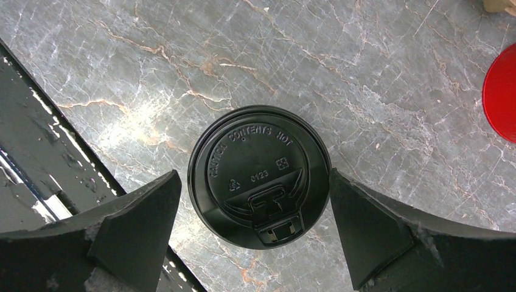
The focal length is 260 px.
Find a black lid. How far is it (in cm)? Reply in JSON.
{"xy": [258, 167], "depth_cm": 15.1}
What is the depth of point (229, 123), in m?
0.151
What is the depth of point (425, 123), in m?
0.259
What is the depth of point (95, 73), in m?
0.244
